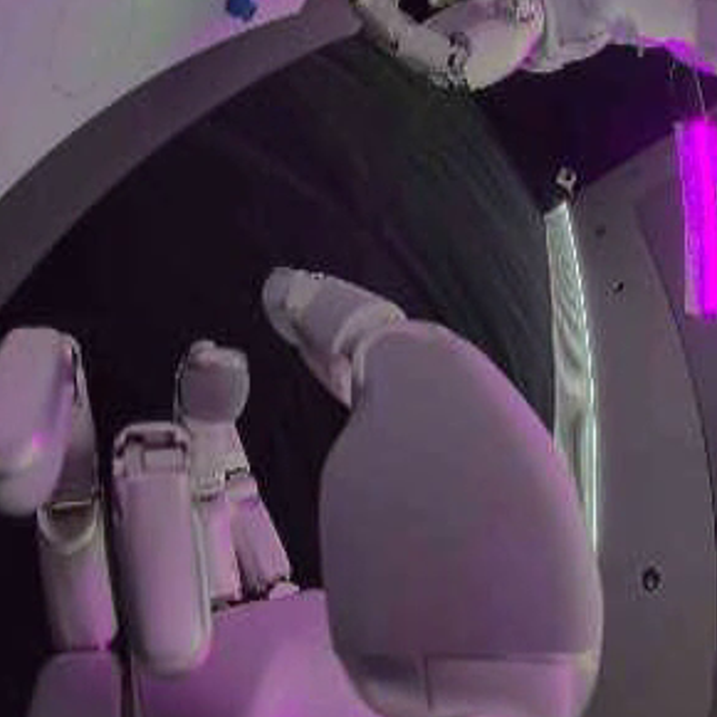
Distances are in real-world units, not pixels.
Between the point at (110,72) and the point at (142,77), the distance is 4 centimetres.
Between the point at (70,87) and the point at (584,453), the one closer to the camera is the point at (70,87).
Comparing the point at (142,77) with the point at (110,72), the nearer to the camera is the point at (110,72).
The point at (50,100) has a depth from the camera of 11 centimetres.
